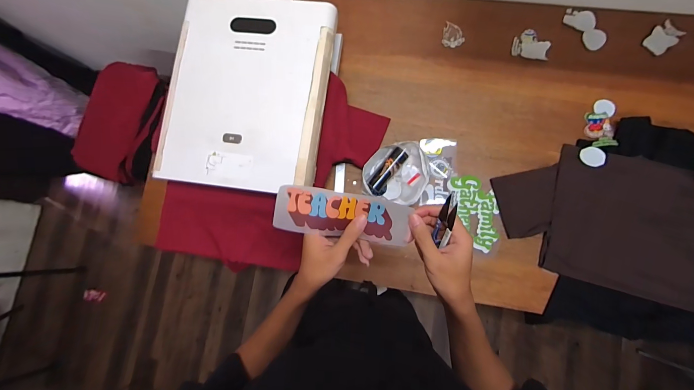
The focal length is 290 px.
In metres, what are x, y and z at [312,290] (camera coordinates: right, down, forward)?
(-0.045, 0.125, 0.384)

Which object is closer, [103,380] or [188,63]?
[188,63]

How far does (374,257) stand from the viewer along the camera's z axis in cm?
81.6

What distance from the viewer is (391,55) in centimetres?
91.9

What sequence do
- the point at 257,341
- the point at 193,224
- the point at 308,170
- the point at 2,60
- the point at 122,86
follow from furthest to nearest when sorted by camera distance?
the point at 2,60 > the point at 122,86 > the point at 193,224 > the point at 308,170 > the point at 257,341

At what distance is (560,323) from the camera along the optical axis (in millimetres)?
1484

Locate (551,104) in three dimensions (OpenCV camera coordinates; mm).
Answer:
(589, -261, 845)

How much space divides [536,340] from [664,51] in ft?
4.230

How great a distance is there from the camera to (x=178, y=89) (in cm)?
75.5

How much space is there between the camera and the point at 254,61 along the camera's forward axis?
75.0 cm

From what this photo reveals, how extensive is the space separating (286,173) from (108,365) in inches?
69.75

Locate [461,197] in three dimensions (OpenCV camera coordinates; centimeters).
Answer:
(32.2, 0.6, 82.2)

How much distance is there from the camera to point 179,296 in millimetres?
1629

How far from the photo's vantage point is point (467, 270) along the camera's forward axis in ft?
1.168

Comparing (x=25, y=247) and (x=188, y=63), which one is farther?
(x=25, y=247)

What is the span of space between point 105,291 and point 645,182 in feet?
7.944

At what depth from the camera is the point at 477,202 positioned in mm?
822

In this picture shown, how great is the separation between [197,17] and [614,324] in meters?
1.384

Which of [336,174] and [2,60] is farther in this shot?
[2,60]

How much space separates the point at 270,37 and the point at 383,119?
37.9cm

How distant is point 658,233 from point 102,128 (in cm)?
186.3

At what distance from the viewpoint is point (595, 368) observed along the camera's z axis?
58.21 inches

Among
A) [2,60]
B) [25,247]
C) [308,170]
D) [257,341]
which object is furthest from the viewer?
[25,247]
